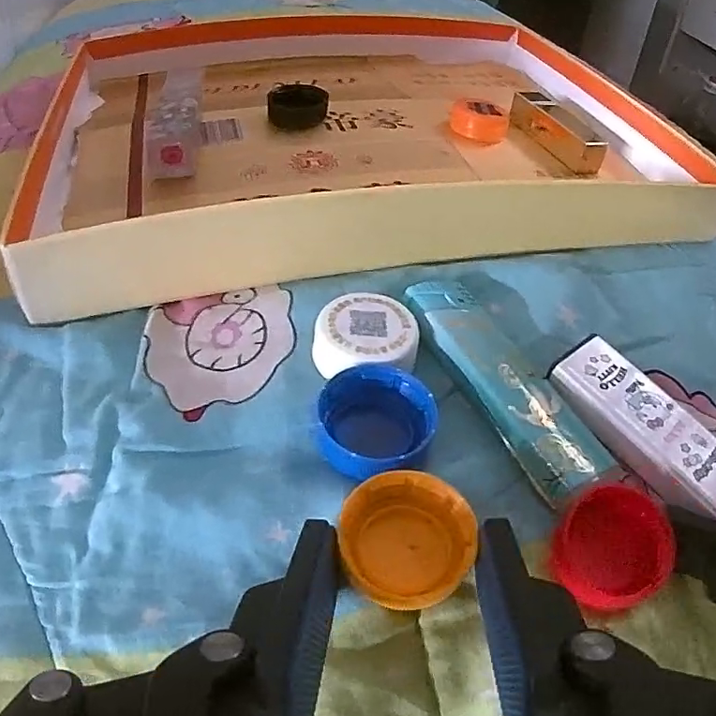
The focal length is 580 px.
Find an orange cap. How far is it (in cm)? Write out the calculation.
Position in the image: (408, 534)
Edge pixels: (347, 499), (461, 578)
Span in the image = √((461 − 347)² + (578 − 499)²) = 139 px
Real span ≈ 3.0 cm
Distance = focal length × real span / span in the image = 580 × 3.0 / 139 = 12.5 cm
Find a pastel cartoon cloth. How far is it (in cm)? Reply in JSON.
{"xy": [12, 500], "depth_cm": 12.1}
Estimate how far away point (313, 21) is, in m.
0.309
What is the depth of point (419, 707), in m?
0.108
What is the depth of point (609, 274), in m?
0.215
